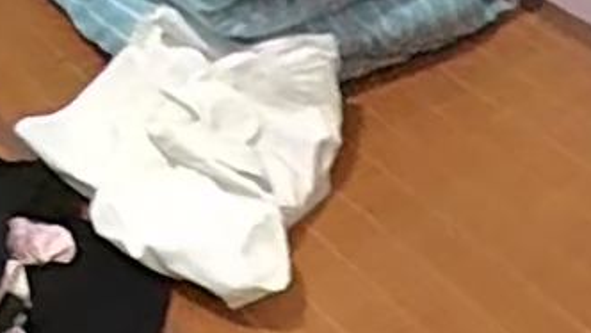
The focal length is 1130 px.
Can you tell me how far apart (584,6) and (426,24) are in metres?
0.304

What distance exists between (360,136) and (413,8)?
178mm

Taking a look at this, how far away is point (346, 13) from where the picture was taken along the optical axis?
1430 millimetres

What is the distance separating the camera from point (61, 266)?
1.221m

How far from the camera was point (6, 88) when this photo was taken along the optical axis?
170.6 centimetres

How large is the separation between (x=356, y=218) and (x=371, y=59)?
26.1 cm

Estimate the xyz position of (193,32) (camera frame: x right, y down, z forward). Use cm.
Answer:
(-12.3, -16.1, 135.2)

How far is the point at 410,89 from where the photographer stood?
152.7cm

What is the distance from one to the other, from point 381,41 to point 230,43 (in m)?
0.220

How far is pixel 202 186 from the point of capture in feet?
4.067

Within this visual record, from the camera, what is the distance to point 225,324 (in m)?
1.177

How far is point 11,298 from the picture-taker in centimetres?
110.3

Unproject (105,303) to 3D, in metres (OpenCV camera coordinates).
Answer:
(-0.199, 0.144, 1.179)

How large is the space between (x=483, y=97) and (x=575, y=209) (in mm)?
215

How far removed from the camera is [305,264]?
123.7 centimetres

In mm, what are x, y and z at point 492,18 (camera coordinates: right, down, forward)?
(269, -205, 1599)

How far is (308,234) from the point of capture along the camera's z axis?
1282 millimetres
